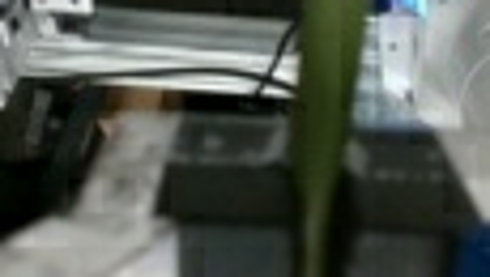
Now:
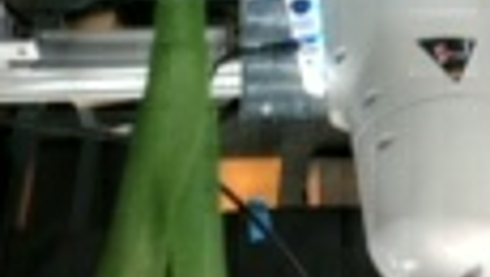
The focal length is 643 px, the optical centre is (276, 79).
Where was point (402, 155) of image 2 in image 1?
out of view
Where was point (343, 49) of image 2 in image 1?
out of view
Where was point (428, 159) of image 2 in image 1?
out of view
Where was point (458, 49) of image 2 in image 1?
out of view
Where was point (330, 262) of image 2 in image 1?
out of view
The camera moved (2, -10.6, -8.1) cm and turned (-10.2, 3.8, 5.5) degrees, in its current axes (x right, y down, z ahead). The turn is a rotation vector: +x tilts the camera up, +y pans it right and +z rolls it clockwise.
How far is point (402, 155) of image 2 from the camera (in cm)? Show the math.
Match in image 1: out of view, so can't triangulate
Depth by eye: about 37.7 cm
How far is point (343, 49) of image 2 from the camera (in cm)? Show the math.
Match in image 1: out of view, so can't triangulate
Depth by eye: about 44.4 cm
